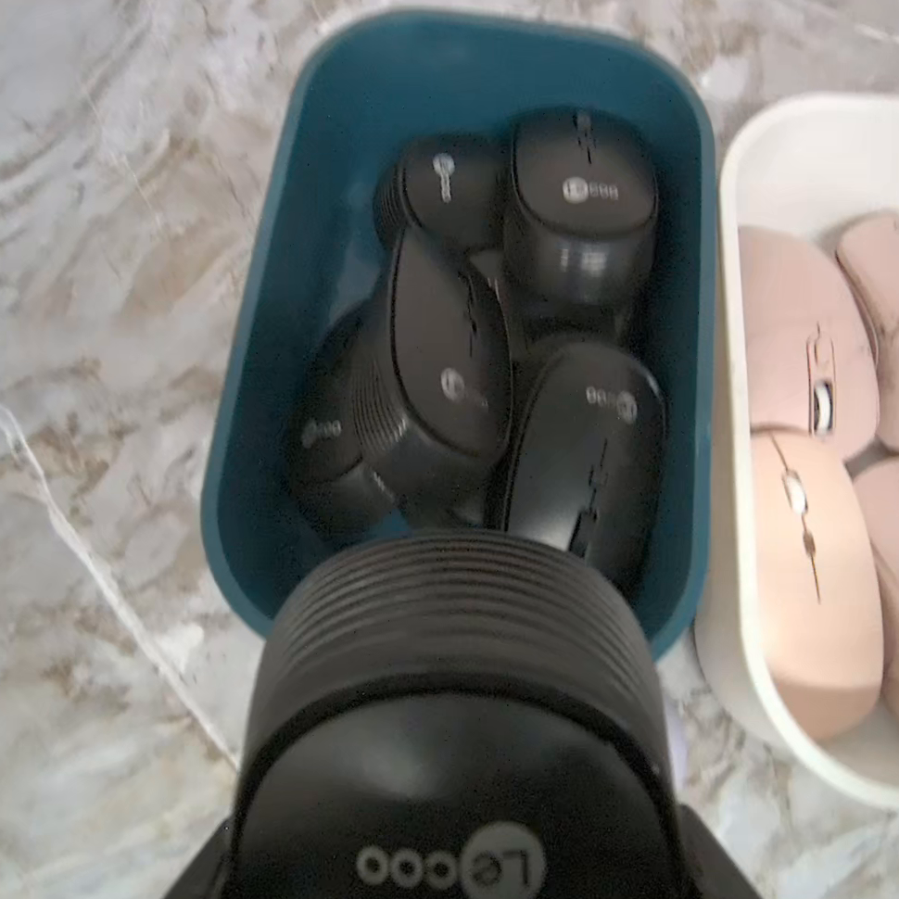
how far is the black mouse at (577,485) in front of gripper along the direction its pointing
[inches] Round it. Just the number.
5
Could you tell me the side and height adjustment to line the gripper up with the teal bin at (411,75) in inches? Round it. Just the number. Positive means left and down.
[+0, -5]
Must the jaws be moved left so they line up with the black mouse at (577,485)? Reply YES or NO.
NO
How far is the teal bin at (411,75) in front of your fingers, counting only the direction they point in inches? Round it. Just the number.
10
